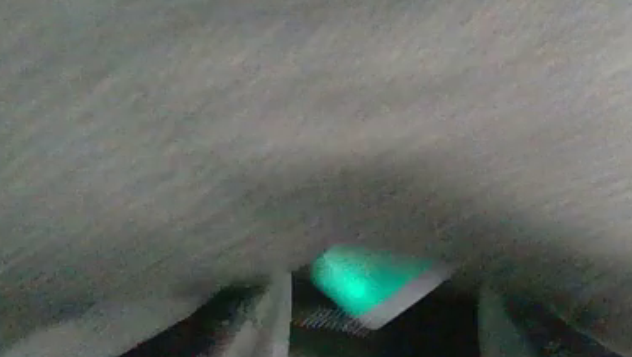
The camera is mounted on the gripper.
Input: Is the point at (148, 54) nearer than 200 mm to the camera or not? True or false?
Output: true
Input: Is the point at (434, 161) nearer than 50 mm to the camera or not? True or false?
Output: false
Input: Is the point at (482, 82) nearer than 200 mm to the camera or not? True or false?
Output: true
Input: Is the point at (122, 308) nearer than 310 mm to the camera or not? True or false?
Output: true
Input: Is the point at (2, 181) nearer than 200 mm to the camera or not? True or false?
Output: true
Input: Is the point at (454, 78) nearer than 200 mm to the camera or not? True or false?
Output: true
